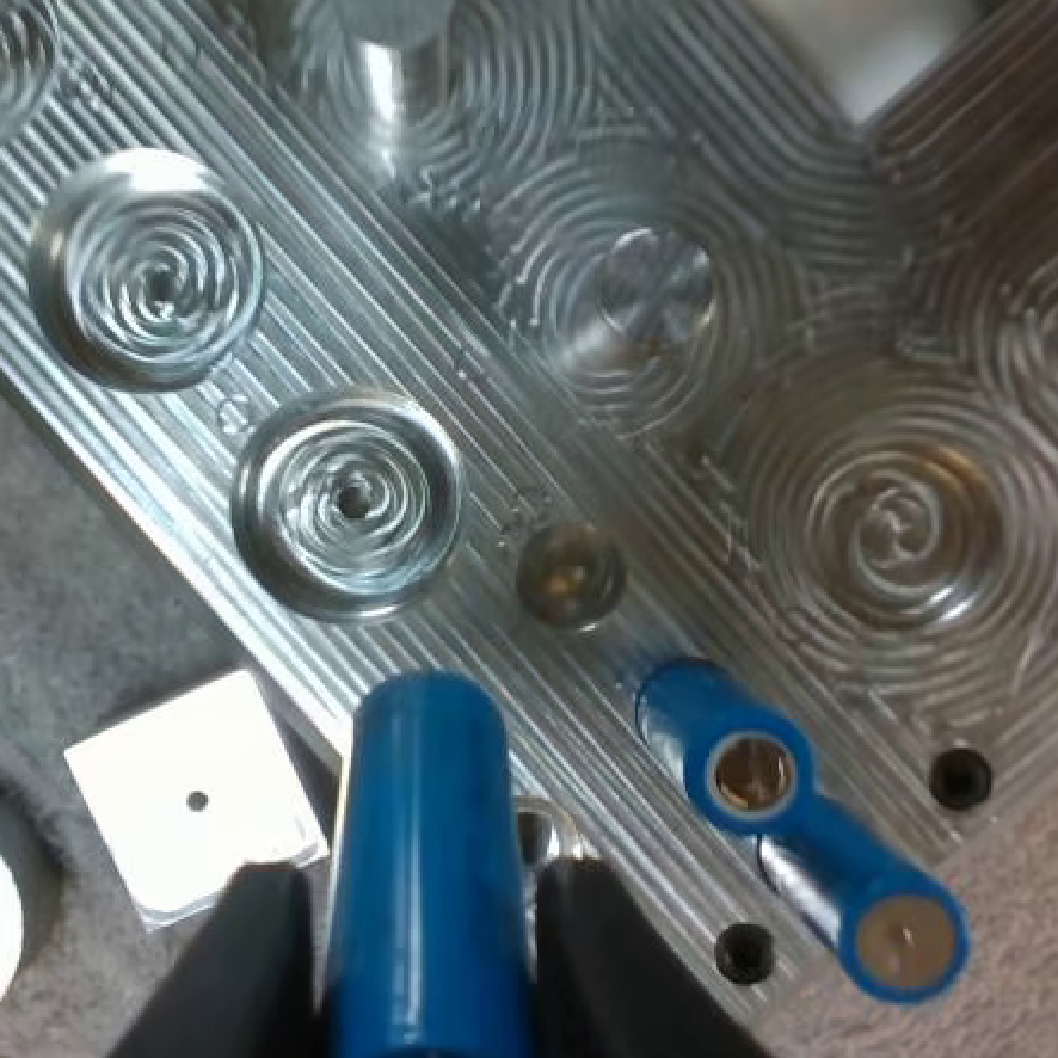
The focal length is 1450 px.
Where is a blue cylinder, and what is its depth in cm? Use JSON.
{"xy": [743, 765], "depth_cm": 20.2}
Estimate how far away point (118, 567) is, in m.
0.308
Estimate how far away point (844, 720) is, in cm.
24.6
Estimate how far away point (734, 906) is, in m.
0.249
